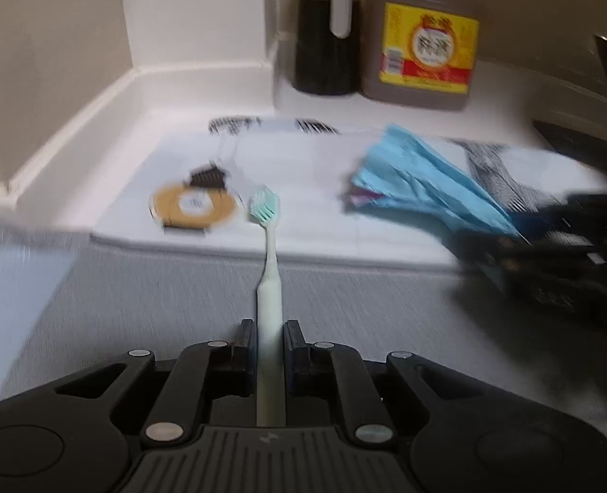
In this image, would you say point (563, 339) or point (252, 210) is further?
point (252, 210)

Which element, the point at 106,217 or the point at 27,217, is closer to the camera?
the point at 27,217

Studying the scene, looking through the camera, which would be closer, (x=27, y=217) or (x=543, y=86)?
(x=27, y=217)

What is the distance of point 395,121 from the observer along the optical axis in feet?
1.246

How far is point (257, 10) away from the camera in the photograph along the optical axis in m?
0.299

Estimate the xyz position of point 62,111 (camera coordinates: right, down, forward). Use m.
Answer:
(-0.188, -0.107, 0.219)

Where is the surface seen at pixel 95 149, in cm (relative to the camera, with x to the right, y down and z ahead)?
(-17.6, -8.3, 25.9)

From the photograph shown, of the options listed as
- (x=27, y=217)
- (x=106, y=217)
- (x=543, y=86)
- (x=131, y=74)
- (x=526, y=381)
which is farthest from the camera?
(x=543, y=86)

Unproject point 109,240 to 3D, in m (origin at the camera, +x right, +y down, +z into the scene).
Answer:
(-0.125, -0.003, 0.207)

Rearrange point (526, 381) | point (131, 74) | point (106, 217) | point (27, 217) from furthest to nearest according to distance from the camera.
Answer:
1. point (131, 74)
2. point (106, 217)
3. point (27, 217)
4. point (526, 381)

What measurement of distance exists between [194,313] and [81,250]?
0.310 ft

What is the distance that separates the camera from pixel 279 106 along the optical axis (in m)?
0.383

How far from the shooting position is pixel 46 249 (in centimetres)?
18.9

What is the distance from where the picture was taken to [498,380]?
15.1cm

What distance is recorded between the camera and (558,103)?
0.474m

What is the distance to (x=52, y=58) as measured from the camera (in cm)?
19.1

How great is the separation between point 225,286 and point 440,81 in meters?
0.359

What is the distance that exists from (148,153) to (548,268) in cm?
31.7

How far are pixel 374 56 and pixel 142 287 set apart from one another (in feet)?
1.172

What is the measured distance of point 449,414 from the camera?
6.5cm

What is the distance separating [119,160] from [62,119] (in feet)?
0.246

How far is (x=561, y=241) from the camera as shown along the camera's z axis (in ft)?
0.461

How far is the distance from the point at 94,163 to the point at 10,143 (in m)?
0.095
